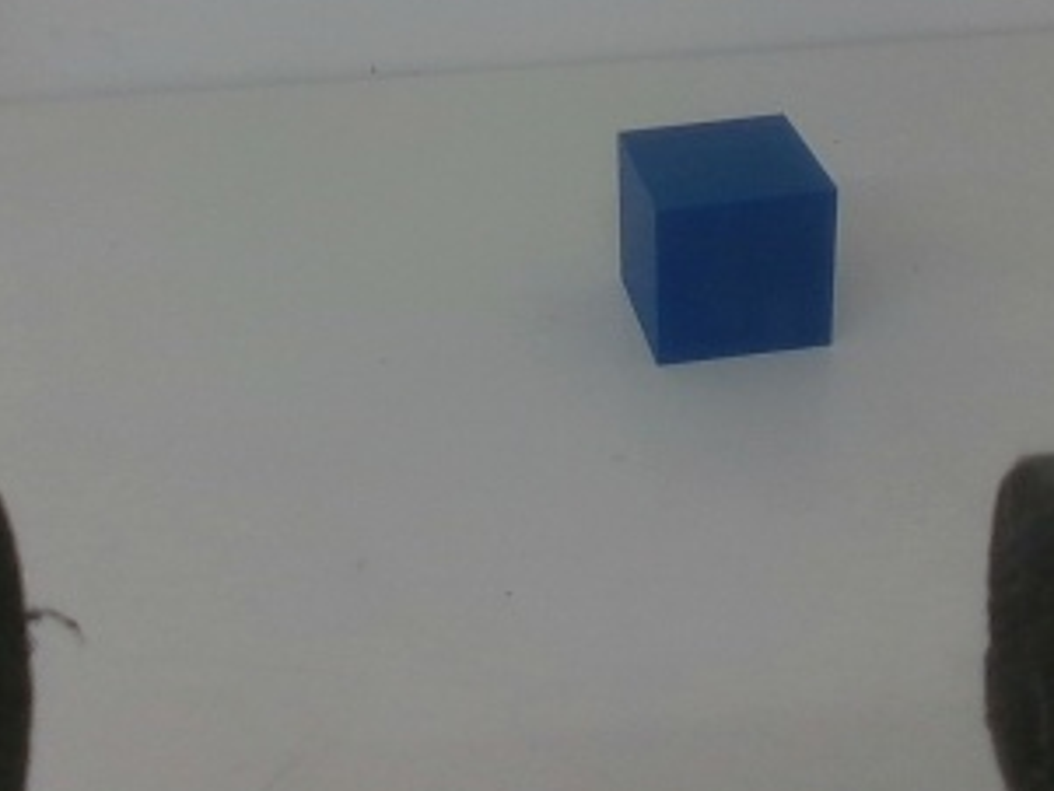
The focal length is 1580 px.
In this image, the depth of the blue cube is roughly 0.425 m.
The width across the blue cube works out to 0.061 m.
